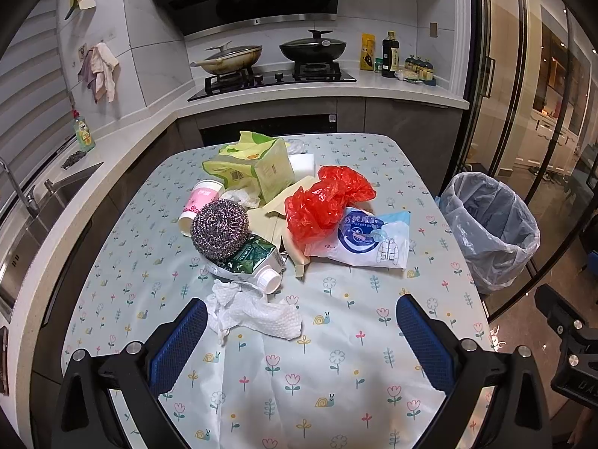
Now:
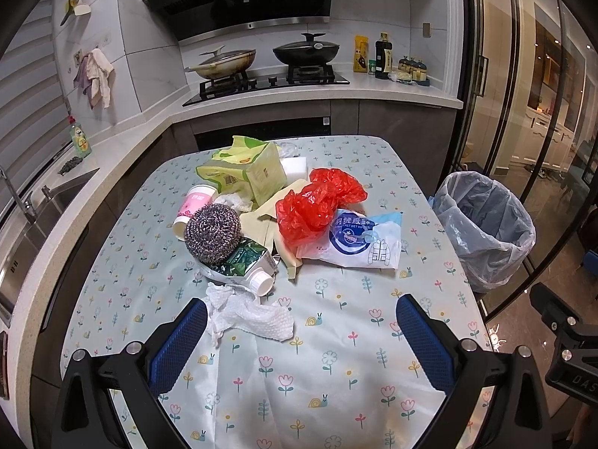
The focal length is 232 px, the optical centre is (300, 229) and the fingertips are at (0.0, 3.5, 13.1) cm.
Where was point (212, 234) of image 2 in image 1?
[219, 231]
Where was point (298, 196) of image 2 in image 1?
[308, 193]
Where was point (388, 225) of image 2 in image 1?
[397, 224]
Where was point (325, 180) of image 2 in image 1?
[335, 178]
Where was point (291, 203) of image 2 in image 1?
[301, 200]
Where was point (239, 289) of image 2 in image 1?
[245, 287]
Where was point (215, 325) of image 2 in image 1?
[221, 323]
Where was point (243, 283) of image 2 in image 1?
[250, 281]
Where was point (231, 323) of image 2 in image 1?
[237, 320]
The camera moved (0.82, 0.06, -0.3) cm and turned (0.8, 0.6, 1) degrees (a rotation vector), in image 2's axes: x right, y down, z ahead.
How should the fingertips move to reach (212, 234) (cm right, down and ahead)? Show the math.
In image 1: (219, 231)
Lens distortion: small
Without the rotation = (219, 231) rotated by (-0.8, -0.6, -1) degrees = (216, 236)
Disparity in x = 216 − 212 = 4 px, too small to triangulate
Estimated depth ≈ 27.3 cm
Right of the camera ≈ -10.9 cm
Down from the camera ≈ 0.7 cm
Offset = (right, down, depth) − fingertips = (-10.9, 0.7, 27.3) − (0.0, 3.5, 13.1) = (-10.9, -2.8, 14.2) cm
Between the fingers? no
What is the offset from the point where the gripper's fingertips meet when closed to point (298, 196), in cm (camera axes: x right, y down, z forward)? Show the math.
In image 1: (308, 193)
Lens distortion: small
Without the rotation = (308, 193) rotated by (-0.8, -0.6, -1) degrees = (305, 196)
Disparity in x = 305 − 298 = 7 px, too small to triangulate
Estimated depth ≈ 26.9 cm
Right of the camera ≈ -0.1 cm
Down from the camera ≈ -3.9 cm
Offset = (right, down, depth) − fingertips = (-0.1, -3.9, 26.9) − (0.0, 3.5, 13.1) = (-0.1, -7.4, 13.8) cm
Between the fingers? no
